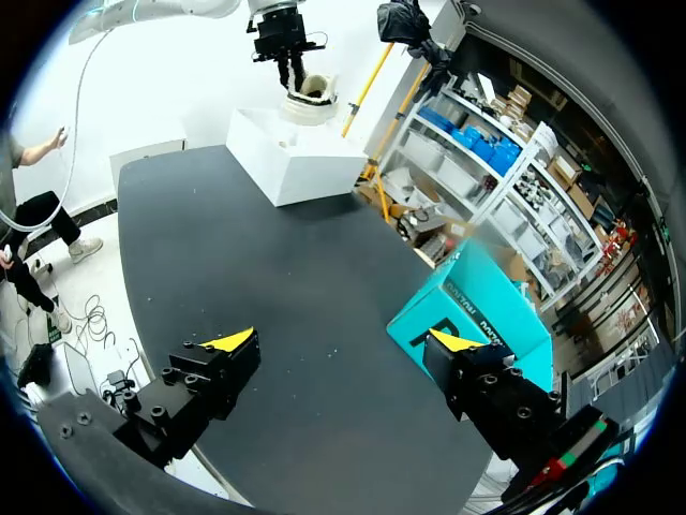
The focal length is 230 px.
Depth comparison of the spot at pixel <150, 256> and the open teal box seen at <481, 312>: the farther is the open teal box seen at <481, 312>.
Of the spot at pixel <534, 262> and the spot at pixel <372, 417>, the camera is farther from the spot at pixel <534, 262>.
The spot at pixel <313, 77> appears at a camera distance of 12.7 in.
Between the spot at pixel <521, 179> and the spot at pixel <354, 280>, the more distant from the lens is the spot at pixel <521, 179>.
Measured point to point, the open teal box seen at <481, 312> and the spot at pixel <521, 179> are 71.5 in apart.
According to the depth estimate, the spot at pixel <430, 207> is 79.7 in from the camera.
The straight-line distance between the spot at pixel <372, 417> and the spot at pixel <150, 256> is 18.7 in.
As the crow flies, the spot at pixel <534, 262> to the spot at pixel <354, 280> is 84.7 in.
